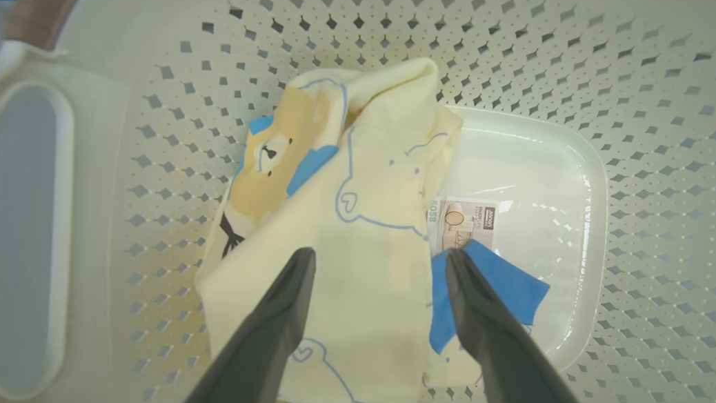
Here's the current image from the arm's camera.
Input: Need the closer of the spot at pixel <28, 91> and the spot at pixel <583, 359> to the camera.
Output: The spot at pixel <28, 91>
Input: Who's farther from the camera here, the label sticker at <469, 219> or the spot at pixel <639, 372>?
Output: The label sticker at <469, 219>
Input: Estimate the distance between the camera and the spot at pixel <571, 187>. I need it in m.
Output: 0.222 m
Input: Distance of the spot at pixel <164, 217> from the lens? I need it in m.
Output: 0.178 m
